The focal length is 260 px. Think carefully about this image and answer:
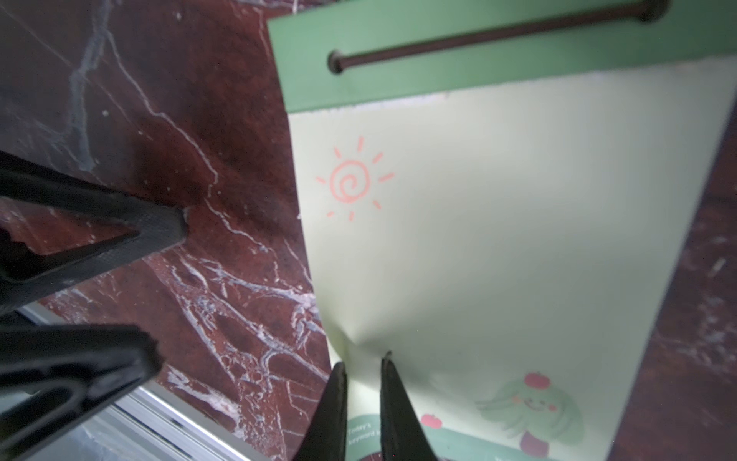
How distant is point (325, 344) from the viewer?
118 mm

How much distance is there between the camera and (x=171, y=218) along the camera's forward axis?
109 millimetres

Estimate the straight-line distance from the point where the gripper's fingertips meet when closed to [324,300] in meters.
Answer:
0.029

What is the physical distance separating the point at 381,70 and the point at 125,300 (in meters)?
0.180

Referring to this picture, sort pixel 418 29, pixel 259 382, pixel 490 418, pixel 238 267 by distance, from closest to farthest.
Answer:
pixel 418 29, pixel 490 418, pixel 238 267, pixel 259 382

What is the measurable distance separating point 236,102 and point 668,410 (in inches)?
6.95

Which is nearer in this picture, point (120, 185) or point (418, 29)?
point (418, 29)

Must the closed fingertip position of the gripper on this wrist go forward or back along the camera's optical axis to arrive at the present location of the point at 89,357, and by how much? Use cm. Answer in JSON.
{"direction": "back", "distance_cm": 3.8}

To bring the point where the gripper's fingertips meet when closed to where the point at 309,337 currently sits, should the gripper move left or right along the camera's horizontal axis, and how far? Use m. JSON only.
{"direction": "left", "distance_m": 0.025}

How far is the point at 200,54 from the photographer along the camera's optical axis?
0.285 ft

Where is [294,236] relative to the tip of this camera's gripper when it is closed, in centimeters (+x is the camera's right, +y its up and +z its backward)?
(-2.7, 4.7, -0.7)

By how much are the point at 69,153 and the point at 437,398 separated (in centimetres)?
18.4

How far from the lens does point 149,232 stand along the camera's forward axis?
10.8cm

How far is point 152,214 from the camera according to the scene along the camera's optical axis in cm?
10.6

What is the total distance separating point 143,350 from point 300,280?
2.13 inches

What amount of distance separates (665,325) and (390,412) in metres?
0.087

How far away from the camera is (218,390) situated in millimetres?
154

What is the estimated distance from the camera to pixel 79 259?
10.4cm

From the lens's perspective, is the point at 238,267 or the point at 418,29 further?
the point at 238,267

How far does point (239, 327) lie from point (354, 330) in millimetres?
72

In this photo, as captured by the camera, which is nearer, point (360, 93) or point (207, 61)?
point (360, 93)

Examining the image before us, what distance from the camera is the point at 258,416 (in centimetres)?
15.4

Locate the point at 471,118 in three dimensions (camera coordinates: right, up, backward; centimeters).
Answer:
(2.6, 2.3, -6.1)

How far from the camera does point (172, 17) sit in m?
0.085

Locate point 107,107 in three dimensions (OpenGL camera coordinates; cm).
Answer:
(-10.3, 4.5, -10.4)

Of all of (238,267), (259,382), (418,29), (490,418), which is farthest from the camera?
(259,382)

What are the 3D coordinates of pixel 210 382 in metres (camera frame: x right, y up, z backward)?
(-0.090, -0.086, -0.154)
